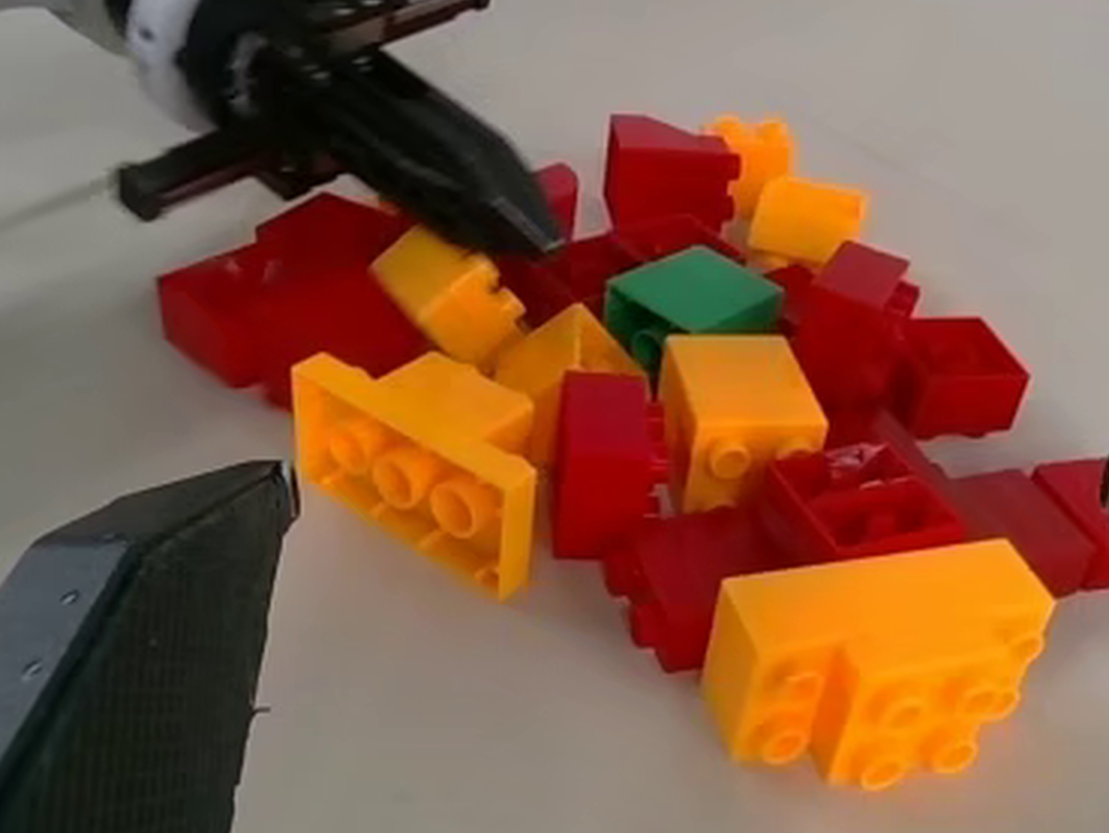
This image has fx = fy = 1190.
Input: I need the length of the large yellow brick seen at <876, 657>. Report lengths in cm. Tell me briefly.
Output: Approximately 6.5 cm.
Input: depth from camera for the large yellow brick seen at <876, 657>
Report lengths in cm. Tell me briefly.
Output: Depth: 20.6 cm.
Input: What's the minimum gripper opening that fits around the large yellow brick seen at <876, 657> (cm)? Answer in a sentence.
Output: That'd be about 4.2 cm.
